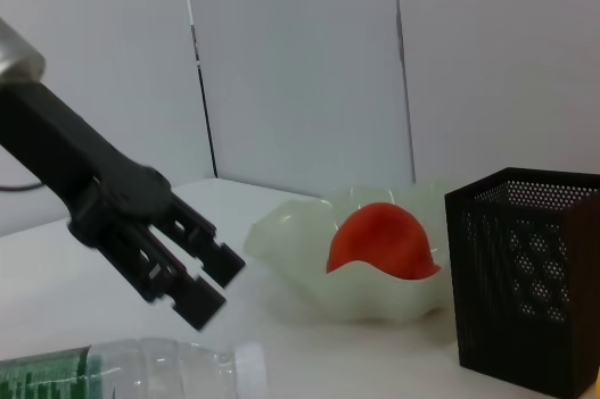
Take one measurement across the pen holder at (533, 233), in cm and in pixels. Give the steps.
True size ≈ 13.2 cm
Edge pixels: (532, 171), (532, 389)
Apparent size = 389 - 171 = 218 px
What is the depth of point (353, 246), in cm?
50.5
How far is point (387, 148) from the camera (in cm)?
74.4
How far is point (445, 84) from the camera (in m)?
0.66
